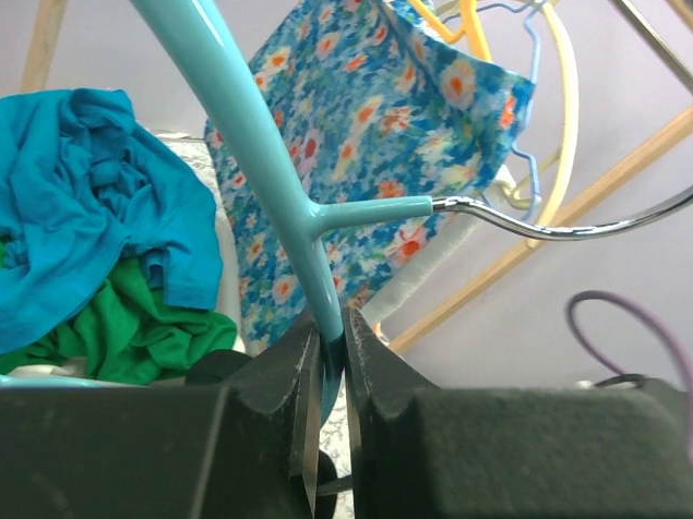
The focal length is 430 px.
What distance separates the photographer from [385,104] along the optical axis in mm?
395

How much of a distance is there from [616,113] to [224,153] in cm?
54.4

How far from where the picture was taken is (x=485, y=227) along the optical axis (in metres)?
0.732

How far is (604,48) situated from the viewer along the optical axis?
0.579 m

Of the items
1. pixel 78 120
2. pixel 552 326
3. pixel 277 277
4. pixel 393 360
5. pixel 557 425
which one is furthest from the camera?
pixel 552 326

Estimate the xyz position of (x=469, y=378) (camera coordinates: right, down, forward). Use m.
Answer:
(0.232, 0.225, 0.806)

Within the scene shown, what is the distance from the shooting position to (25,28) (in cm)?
48.2

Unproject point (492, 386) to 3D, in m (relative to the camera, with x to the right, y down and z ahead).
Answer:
(0.268, 0.234, 0.786)

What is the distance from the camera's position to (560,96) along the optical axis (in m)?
0.608

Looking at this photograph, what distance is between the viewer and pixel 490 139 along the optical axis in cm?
30.6

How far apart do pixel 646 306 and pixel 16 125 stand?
792 mm

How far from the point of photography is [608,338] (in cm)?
67.2

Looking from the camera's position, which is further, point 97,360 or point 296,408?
point 97,360

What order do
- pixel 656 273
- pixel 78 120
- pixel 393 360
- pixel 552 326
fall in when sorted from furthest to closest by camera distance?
pixel 552 326 → pixel 656 273 → pixel 78 120 → pixel 393 360

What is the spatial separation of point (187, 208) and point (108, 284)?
0.109m

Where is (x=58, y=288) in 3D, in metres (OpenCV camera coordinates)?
(-0.210, 0.021, 0.303)

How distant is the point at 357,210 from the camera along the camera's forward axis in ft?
0.344

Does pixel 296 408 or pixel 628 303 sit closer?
pixel 296 408

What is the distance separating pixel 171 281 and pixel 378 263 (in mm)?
175

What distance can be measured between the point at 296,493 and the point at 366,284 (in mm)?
300

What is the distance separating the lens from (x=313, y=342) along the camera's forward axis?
10.8 cm

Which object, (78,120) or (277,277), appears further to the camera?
(277,277)

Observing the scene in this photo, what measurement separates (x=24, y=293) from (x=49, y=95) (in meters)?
0.196
